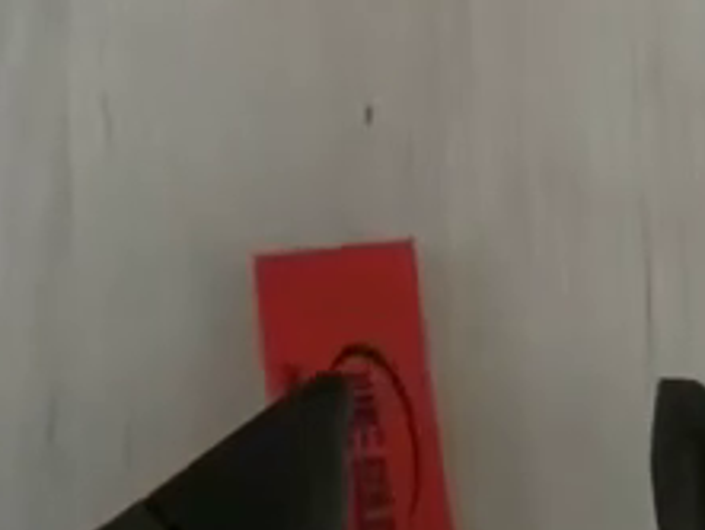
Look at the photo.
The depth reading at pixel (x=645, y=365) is 13.8cm.
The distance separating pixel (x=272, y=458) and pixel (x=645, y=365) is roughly 7.1cm.
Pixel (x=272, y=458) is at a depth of 8.3cm.
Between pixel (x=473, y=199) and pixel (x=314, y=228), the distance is 2.2cm.
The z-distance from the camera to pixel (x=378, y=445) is 12.4cm.
